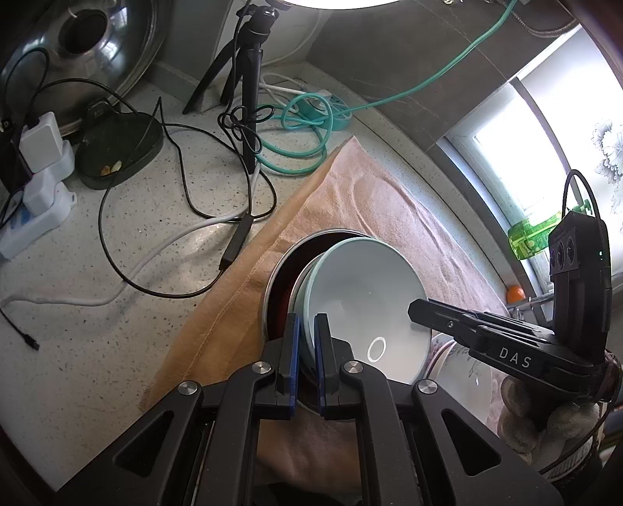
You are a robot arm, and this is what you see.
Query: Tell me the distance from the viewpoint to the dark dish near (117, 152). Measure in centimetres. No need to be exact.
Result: About 21 centimetres from the camera.
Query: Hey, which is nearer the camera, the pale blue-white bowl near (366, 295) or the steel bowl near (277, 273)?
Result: I'd say the steel bowl.
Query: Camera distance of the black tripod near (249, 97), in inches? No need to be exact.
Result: Depth: 8 inches.
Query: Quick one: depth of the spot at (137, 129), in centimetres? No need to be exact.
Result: About 23 centimetres from the camera.
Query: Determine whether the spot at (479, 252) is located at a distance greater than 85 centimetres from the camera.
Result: no
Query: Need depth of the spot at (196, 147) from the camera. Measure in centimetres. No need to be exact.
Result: I'd estimate 27 centimetres.
